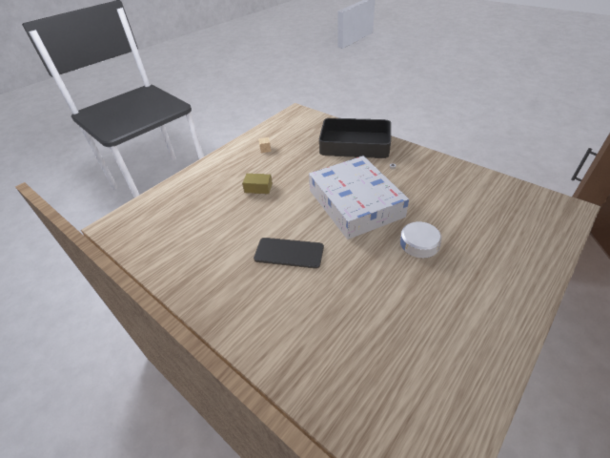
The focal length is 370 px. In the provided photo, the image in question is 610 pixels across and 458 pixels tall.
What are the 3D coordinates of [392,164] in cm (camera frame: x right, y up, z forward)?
(24.6, 18.1, 103.7)

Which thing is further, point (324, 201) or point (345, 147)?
point (345, 147)

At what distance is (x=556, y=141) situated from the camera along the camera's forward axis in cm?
217.7

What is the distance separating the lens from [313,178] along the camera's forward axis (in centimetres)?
92.8

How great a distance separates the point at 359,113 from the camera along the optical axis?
8.371 feet

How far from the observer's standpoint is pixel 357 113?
255.3 cm

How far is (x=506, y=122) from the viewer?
235.8 cm

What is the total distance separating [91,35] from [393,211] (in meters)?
1.65

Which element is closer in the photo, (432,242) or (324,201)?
(432,242)

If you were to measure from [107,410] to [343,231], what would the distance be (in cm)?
101.8

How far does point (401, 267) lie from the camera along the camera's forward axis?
30.88 inches

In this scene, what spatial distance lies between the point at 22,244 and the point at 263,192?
152.3 centimetres

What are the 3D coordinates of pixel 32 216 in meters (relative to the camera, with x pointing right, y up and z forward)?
(-1.443, 0.068, 1.951)

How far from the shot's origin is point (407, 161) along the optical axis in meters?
1.05

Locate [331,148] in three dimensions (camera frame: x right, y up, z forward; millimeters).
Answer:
(77, 236, 1077)

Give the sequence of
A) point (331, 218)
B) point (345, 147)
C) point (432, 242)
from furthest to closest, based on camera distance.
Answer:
point (345, 147)
point (331, 218)
point (432, 242)

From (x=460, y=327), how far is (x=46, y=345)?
1.49 metres

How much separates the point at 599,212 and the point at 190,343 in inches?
71.60

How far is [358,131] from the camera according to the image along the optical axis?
1177 mm

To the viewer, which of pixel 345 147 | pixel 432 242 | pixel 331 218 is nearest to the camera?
pixel 432 242

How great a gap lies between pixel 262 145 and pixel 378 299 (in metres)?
0.61

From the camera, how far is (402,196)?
861mm
